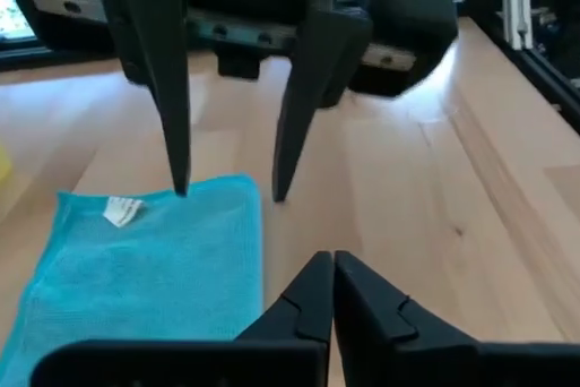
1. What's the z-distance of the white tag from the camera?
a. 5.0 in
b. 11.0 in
b.
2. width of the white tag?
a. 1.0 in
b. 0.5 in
a.
